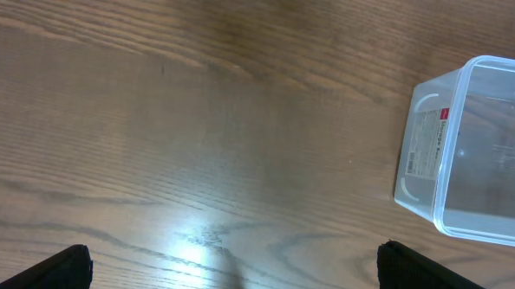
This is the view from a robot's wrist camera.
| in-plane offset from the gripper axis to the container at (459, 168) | 296 millimetres to the right, then 112 millimetres down. |
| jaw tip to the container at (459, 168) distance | 415 millimetres. |
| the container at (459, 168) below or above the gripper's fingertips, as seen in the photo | Above. |
